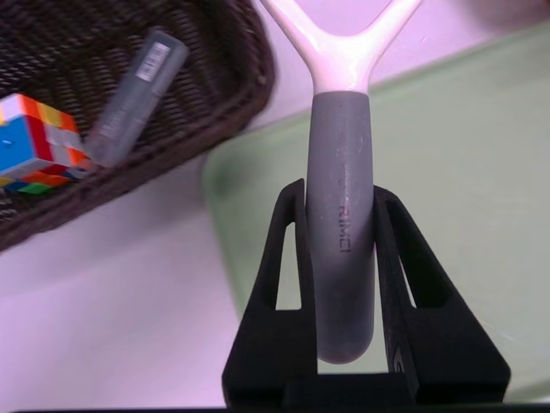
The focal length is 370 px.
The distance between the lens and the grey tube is 312 millimeters.
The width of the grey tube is 34 millimeters.
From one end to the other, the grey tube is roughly 127 millimeters.
